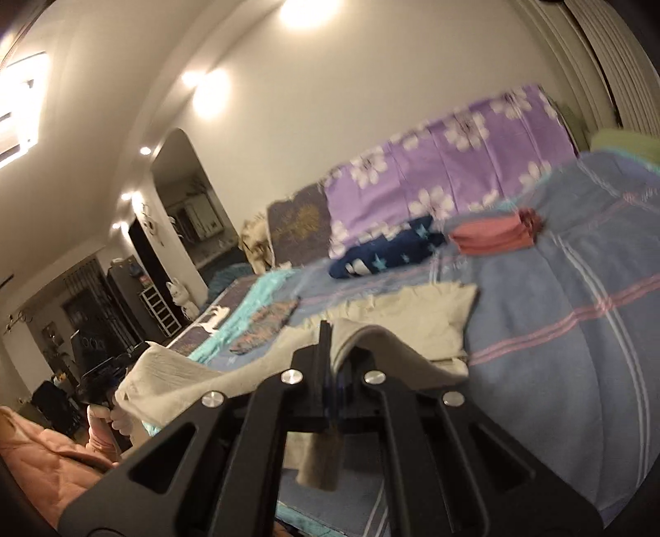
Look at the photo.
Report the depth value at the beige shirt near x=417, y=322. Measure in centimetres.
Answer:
42 cm
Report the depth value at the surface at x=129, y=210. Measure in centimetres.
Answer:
324 cm
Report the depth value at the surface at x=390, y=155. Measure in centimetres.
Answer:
127 cm
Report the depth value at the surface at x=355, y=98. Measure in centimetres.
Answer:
132 cm
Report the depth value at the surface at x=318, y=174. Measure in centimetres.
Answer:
162 cm
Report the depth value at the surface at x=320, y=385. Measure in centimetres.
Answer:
8 cm
